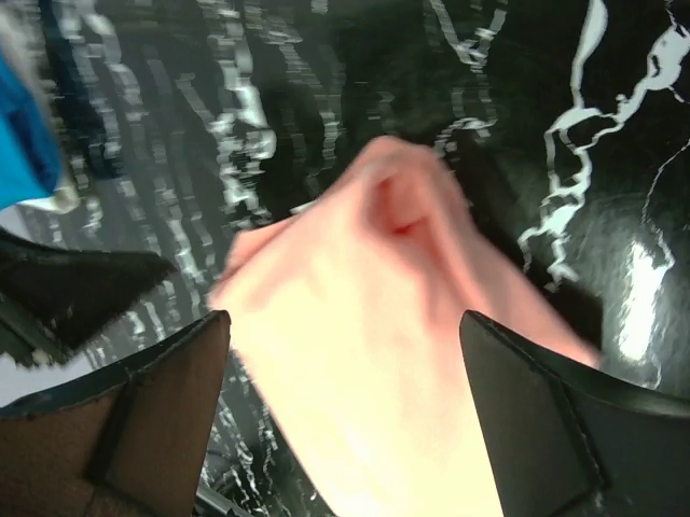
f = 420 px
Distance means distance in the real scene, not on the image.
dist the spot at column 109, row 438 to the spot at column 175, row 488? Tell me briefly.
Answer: Looks like 1.4 inches.
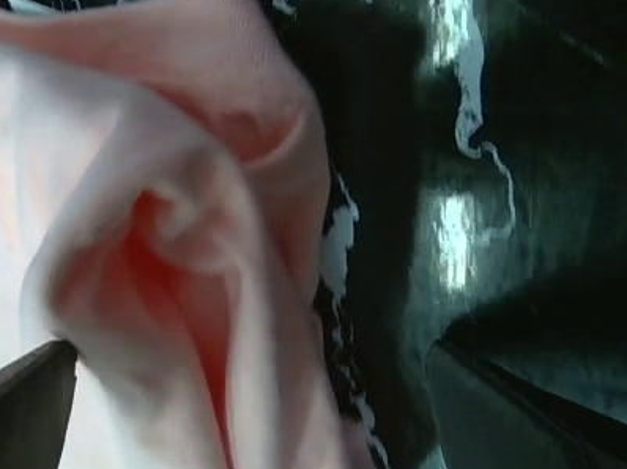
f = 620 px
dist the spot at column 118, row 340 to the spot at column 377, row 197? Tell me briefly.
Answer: Looks like 2.6 inches.
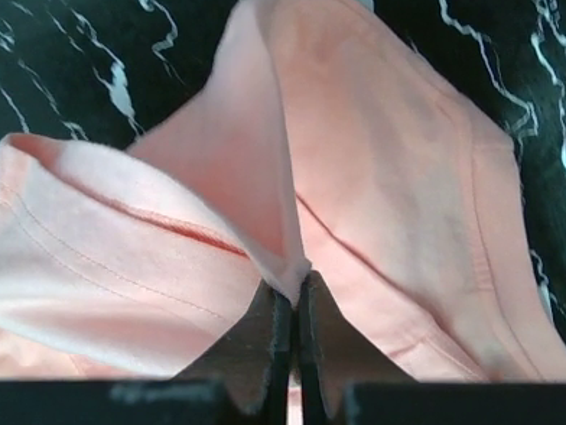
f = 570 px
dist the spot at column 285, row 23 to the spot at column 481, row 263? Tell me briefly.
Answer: Looks like 5.6 inches.
